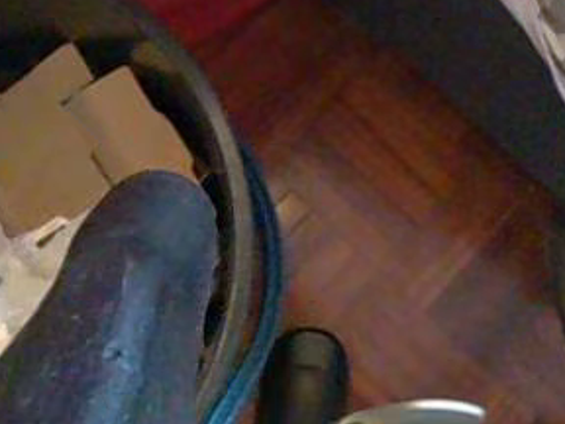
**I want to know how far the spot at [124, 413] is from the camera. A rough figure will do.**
62 millimeters

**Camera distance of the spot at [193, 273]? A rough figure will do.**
84 millimeters

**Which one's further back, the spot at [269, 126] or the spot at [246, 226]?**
the spot at [269, 126]

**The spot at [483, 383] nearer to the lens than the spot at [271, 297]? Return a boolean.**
false

